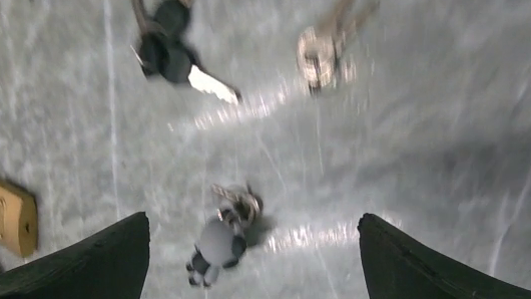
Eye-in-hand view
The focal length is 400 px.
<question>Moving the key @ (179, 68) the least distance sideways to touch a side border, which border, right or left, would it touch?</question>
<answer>Left</answer>
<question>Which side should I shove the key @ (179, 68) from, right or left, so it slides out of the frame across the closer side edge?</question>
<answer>Right</answer>
